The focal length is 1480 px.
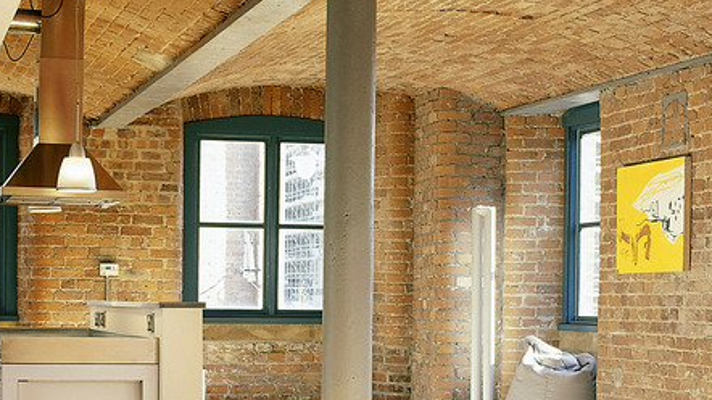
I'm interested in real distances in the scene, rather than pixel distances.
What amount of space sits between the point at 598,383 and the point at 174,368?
14.0ft

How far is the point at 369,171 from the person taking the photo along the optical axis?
6.13 m

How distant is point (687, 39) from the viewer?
8965 mm

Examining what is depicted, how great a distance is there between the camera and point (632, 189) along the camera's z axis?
1022 cm

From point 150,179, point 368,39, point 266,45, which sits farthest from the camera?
point 150,179

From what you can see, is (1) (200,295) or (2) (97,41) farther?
(1) (200,295)

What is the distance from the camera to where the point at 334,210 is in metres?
6.11

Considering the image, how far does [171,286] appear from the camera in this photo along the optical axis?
1287cm

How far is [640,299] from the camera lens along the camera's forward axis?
10084mm

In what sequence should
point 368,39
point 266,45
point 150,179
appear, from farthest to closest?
1. point 150,179
2. point 266,45
3. point 368,39

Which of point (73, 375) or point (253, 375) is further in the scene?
point (253, 375)

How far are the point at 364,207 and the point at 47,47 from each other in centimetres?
372

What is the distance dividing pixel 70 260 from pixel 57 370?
5.46m

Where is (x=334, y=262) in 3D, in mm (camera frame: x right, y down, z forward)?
(-89, 255, 6094)

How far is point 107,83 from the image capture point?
11.3m

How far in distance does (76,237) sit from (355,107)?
709cm

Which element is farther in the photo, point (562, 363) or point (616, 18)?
point (562, 363)

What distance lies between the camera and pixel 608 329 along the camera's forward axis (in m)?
10.6

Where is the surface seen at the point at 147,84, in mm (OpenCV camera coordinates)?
(-1519, -839, 10786)

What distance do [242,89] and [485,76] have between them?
2692 millimetres

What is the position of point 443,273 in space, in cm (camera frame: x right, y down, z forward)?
(74, 62, 1247)

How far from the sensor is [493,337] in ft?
39.2

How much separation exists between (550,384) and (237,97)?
3.91 metres
